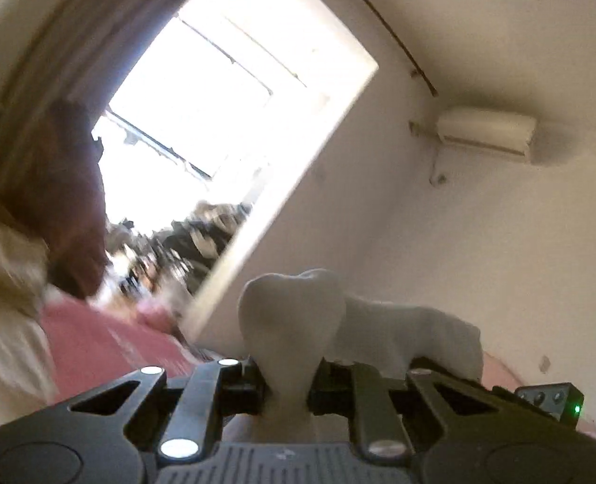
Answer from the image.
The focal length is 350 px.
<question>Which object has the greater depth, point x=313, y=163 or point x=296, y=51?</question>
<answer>point x=296, y=51</answer>
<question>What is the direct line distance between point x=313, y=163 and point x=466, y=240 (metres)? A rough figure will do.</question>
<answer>1.0</answer>
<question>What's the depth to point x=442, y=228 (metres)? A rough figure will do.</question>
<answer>2.1</answer>
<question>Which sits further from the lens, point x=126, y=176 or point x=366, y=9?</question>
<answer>point x=126, y=176</answer>
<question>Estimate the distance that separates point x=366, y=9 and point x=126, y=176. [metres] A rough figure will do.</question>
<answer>2.3</answer>
